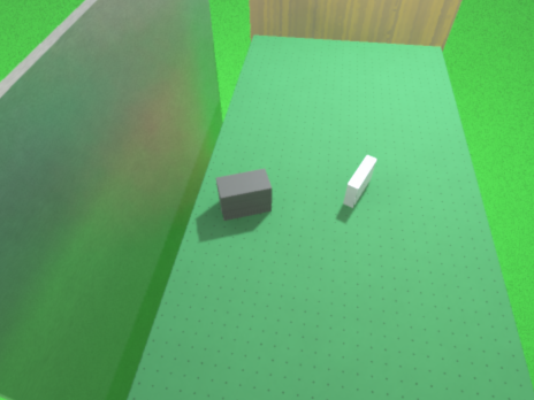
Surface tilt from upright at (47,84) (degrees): 0
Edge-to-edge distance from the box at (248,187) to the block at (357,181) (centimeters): 16
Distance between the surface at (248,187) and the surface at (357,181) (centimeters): 23
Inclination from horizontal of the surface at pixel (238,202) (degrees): 90
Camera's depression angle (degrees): 50
